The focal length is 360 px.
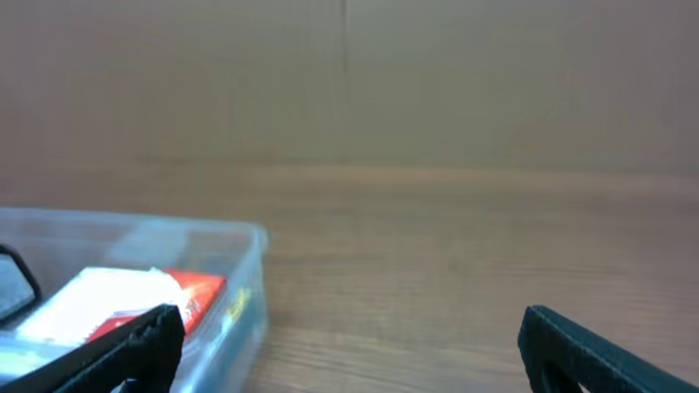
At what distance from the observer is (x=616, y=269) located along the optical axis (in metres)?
0.372

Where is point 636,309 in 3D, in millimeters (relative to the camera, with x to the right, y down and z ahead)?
(269, 106, 325)

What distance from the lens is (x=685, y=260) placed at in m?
0.380

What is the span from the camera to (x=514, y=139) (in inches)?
22.95

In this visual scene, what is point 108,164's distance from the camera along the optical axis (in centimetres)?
70.5

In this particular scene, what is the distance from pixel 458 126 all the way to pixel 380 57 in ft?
0.557

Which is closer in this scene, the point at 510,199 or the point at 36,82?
the point at 510,199

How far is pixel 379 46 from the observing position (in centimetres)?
55.2

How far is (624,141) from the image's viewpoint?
0.557 m

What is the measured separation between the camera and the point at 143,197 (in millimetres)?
572

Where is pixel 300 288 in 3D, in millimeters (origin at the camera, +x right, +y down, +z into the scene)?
(-48, 99, 374)

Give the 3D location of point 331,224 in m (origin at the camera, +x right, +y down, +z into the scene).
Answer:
(-0.020, 0.039, 0.476)

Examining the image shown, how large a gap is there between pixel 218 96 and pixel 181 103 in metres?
0.077

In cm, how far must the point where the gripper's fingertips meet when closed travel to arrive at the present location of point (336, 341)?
23.9

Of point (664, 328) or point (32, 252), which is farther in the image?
point (32, 252)

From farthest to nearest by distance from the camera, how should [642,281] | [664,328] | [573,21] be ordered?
1. [573,21]
2. [642,281]
3. [664,328]

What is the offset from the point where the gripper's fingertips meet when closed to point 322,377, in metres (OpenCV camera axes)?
(-0.019, 0.112, 0.189)

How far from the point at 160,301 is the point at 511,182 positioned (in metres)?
0.502

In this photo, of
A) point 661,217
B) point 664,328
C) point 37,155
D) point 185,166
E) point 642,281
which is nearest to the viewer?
point 664,328

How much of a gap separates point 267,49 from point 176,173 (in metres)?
0.279

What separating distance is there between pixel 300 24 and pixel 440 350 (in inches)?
19.65

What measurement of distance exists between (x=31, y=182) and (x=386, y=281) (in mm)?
683

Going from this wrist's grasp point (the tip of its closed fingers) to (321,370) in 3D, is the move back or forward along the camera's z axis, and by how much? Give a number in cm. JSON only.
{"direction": "forward", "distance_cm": 19.4}

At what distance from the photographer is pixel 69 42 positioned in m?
0.626

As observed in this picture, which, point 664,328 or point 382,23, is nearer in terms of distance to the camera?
point 664,328

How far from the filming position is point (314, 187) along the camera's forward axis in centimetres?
57.6

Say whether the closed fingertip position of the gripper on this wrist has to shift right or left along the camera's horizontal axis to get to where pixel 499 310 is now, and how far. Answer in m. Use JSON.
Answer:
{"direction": "right", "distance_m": 0.145}
